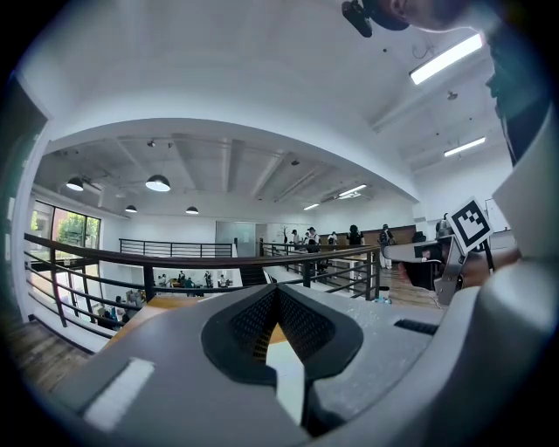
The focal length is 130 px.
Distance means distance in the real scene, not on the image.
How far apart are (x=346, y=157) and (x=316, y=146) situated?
1.647 ft

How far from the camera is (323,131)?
1.479 metres

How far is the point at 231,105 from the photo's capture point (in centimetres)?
103.3

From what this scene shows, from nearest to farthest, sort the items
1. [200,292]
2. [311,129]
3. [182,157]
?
[200,292], [311,129], [182,157]

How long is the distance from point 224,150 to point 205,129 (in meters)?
2.940

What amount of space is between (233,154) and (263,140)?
3.084 meters

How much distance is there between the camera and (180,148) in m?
3.022

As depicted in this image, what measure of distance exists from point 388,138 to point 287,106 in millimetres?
2830

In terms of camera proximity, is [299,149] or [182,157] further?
[182,157]

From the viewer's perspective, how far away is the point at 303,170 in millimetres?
4628

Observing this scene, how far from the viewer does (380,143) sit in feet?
7.468

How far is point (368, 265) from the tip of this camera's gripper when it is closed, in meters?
2.017

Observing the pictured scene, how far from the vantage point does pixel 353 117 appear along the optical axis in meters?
1.983

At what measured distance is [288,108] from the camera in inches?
51.77

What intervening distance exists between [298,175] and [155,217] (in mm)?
7250

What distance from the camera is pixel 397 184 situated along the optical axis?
7.183 feet

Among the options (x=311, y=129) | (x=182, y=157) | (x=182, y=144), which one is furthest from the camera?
(x=182, y=157)

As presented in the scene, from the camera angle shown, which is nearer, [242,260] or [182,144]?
[242,260]

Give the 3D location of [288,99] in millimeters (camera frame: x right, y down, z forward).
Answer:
(148, -1558, 1354)

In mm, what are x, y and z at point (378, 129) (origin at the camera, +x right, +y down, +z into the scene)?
(2292, -2034, 2175)

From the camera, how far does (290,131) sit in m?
1.241

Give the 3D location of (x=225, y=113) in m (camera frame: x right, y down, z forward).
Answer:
(-0.485, -0.996, 0.992)

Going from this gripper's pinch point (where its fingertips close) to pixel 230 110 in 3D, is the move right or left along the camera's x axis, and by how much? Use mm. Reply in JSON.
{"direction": "left", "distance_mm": 466}

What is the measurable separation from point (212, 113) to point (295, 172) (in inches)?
162.58

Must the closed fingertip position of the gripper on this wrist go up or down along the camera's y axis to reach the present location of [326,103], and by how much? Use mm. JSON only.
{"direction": "up", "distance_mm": 1993}

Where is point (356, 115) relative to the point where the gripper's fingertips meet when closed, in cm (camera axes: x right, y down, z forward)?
(163.3, -219.9, 192.7)
